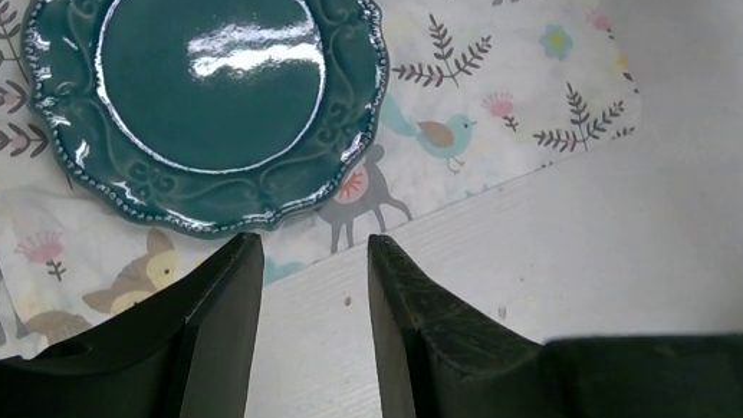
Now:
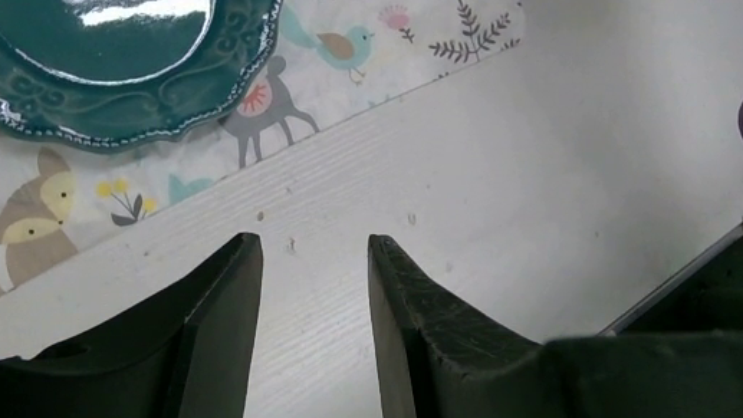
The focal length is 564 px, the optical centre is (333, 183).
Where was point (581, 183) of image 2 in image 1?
[696, 283]
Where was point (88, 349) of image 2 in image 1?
on the gripper
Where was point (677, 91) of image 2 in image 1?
out of view
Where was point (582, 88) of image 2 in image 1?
[704, 180]
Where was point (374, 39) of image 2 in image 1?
[475, 127]
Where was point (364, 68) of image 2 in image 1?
[463, 156]
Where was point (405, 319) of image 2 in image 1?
on the gripper
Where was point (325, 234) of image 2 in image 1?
hidden
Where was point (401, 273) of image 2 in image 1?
on the gripper
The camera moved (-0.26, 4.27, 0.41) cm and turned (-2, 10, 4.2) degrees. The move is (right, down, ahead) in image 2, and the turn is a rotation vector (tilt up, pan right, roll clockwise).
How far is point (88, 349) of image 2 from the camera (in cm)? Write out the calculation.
In image 1: it moves with the camera, so can't triangulate
Estimated depth: about 7.3 cm
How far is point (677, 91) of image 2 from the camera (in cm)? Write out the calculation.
In image 1: out of view, so can't triangulate
Estimated depth: about 51.2 cm
